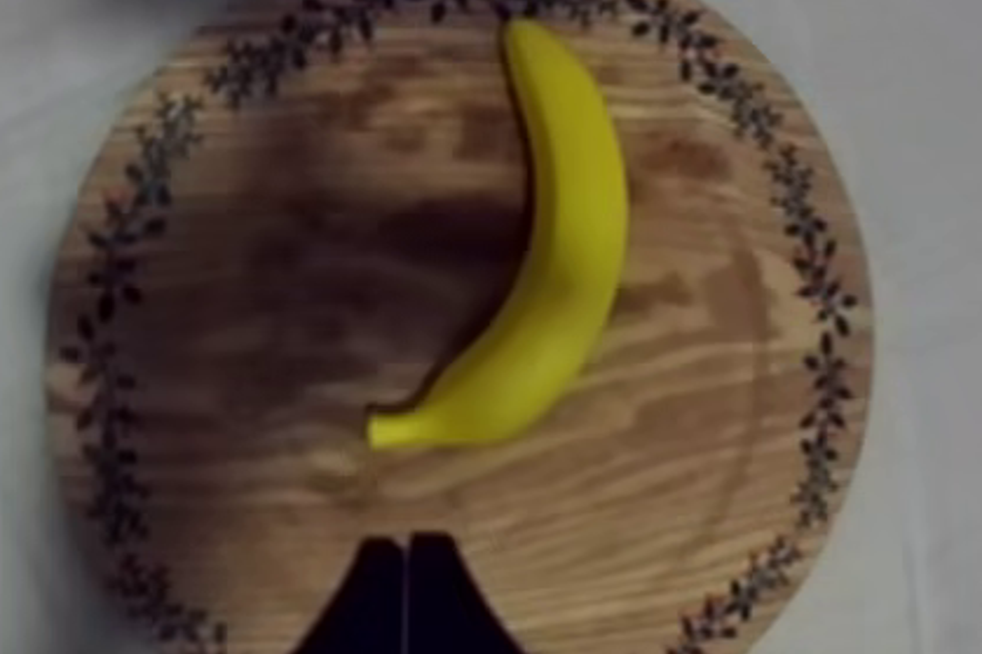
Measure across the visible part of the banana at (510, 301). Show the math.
Real size ≈ 12.7 cm
Edge pixels: (461, 444), (590, 75)
Size in the image = √((590 − 461)² + (444 − 75)²) = 391 px
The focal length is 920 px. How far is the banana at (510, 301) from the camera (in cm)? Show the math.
Distance = focal length × real size / size in the image = 920 × 12.7 / 391 = 29.9 cm
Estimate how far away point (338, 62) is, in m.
0.288
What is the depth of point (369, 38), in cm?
28.8
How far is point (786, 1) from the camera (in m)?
0.319
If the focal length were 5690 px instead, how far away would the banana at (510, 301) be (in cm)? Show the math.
Distance = focal length × real size / size in the image = 5690 × 12.7 / 391 = 184.8 cm
